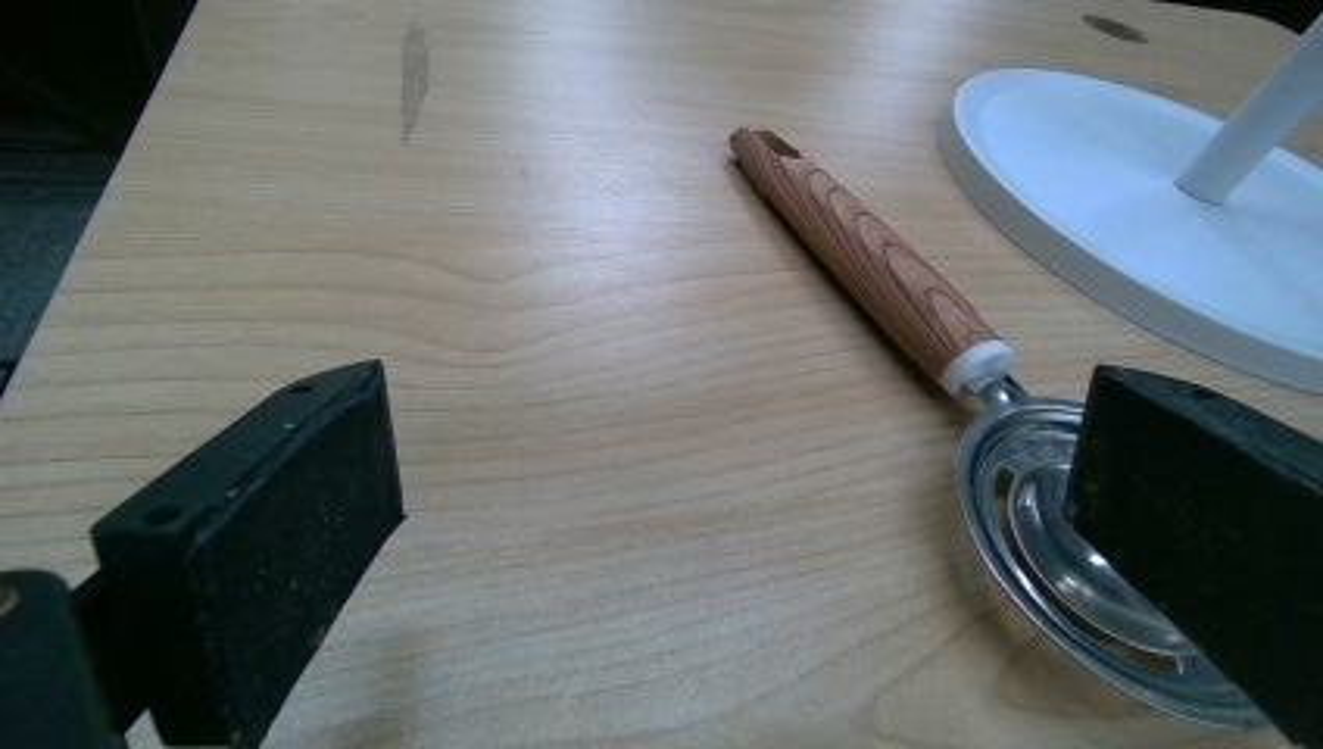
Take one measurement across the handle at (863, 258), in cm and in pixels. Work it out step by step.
Physical size ≈ 2.0 cm
Edges: (843, 279), (892, 231)
Size in the image = √((892 − 843)² + (279 − 231)²) = 69 px
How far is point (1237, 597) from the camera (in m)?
0.07
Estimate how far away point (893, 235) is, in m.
0.19
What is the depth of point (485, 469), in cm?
13.5
